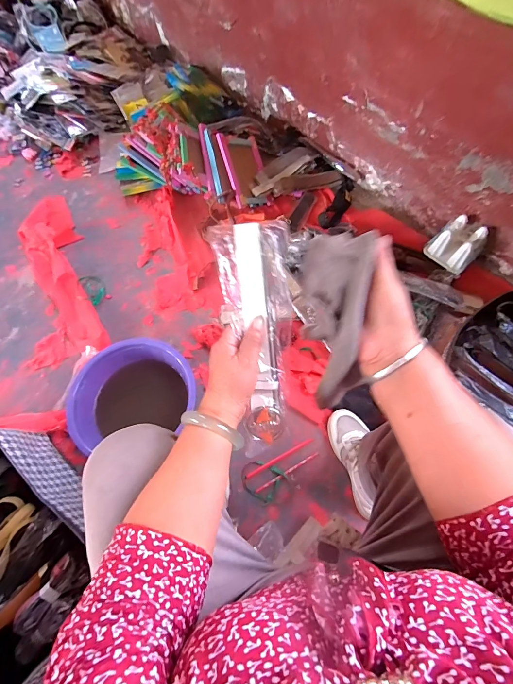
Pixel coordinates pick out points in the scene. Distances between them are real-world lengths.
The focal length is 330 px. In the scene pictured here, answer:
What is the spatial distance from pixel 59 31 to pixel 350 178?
1.413 m

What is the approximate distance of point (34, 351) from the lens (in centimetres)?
94.4

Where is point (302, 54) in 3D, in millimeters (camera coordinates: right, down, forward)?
(142, -878, 1009)

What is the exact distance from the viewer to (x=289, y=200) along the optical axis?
3.821 ft

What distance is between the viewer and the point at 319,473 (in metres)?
0.790

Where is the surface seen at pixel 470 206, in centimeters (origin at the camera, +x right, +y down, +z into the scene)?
(60.0, -38.1, 92.5)

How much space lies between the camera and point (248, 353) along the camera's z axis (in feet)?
1.213

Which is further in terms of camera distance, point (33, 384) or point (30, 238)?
point (30, 238)

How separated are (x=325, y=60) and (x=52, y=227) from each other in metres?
0.977

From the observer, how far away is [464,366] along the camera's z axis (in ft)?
2.448

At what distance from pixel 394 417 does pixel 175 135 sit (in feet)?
3.480

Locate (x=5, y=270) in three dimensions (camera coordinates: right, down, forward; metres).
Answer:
(-0.806, -0.230, 1.059)

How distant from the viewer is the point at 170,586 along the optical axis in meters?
0.283

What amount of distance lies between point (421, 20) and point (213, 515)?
3.503ft

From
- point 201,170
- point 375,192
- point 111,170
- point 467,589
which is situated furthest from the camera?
point 111,170

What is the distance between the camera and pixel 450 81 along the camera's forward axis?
786mm

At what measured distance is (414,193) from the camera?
103.4 centimetres

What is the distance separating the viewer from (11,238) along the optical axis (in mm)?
1133

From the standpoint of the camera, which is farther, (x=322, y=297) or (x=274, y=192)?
(x=274, y=192)

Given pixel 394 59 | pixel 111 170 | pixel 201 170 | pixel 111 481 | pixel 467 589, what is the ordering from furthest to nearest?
pixel 111 170
pixel 201 170
pixel 394 59
pixel 111 481
pixel 467 589

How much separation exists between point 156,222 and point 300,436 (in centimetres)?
81.8

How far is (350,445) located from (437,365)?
0.482 metres

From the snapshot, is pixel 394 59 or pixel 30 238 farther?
pixel 30 238
